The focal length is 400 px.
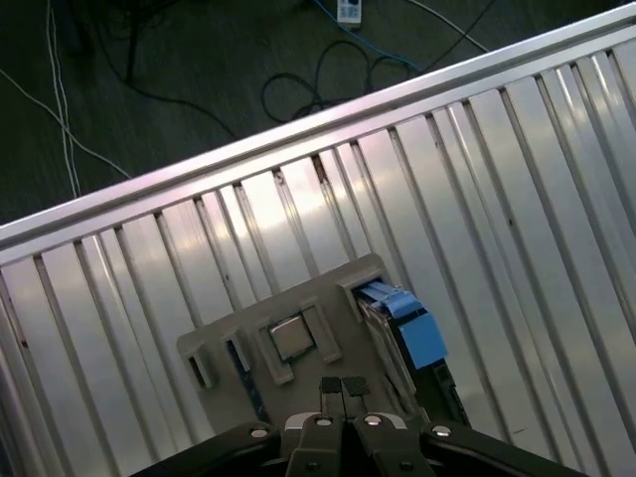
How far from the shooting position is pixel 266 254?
0.379 meters

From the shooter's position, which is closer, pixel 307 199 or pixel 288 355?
pixel 288 355

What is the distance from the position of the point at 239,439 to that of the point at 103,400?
333mm

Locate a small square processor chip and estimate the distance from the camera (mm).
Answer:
(295,338), 358 mm

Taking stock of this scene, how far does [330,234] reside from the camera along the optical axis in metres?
0.380

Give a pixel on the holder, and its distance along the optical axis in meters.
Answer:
(229, 333), 0.350 meters

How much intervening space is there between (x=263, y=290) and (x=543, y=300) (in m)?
0.275

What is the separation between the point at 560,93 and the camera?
393 mm

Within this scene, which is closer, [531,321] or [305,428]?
[305,428]

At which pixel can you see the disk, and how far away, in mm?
(409, 329), 218 mm

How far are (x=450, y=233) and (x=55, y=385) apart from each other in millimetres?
403

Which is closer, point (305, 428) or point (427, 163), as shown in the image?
point (305, 428)

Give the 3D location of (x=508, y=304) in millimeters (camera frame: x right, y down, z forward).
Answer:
(189, 60, 384)

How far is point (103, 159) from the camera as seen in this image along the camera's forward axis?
3.931ft

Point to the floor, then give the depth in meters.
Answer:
(224, 65), 1.215 meters

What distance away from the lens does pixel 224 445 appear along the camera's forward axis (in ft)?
0.329

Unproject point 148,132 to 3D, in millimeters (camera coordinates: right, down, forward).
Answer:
(-513, -339, 1204)

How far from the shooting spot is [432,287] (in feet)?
1.254

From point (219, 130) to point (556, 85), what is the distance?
3.273 feet

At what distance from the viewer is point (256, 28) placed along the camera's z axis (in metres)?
1.221

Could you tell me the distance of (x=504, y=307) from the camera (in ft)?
1.261
